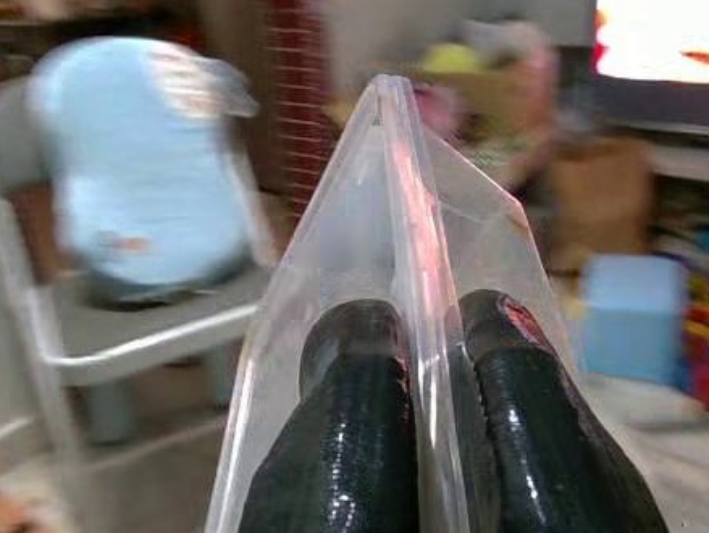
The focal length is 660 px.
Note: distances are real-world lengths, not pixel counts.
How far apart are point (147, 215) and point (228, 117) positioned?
0.26 metres

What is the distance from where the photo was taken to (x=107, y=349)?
0.92 m

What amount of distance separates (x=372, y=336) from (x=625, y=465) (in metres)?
0.03

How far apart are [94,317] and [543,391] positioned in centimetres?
102.1

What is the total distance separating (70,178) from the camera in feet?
3.39

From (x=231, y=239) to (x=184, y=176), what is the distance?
131 millimetres

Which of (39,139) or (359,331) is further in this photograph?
(39,139)

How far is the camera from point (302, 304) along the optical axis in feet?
0.52

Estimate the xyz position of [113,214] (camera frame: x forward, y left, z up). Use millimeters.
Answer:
(1022, 372, 80)

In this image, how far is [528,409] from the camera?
0.07 metres

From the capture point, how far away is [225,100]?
1.17 metres

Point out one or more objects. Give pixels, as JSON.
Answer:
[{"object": "clear plastic bag", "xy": [396, 312]}]

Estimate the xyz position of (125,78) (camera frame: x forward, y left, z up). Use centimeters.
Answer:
(107.8, 37.3, 30.5)

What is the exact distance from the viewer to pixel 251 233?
43.94 inches

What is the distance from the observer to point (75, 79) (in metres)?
1.05

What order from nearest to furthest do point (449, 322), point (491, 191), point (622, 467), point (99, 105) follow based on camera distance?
point (622, 467)
point (449, 322)
point (491, 191)
point (99, 105)

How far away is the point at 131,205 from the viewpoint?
40.69 inches
